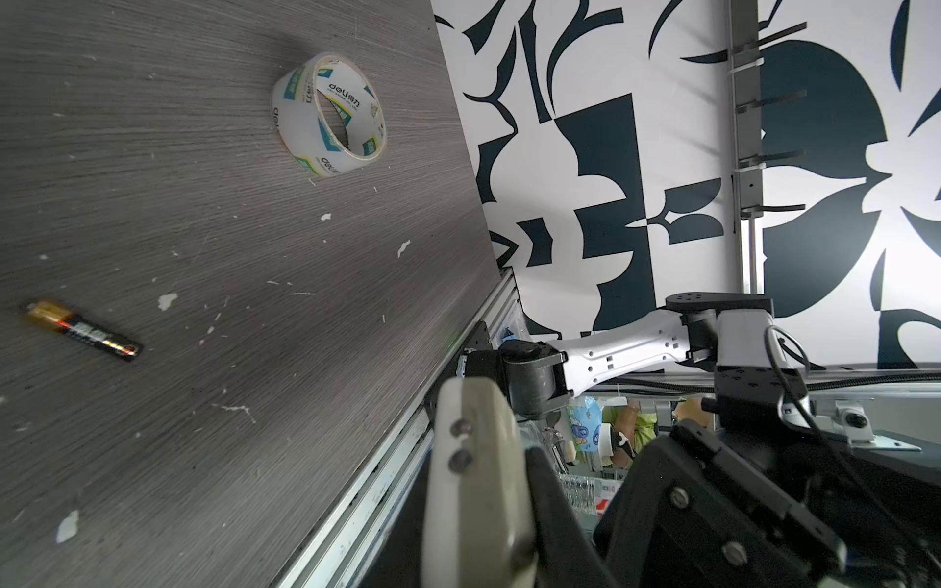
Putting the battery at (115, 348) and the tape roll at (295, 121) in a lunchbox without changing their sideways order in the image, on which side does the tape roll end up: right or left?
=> right
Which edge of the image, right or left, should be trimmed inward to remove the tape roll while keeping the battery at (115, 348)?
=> right
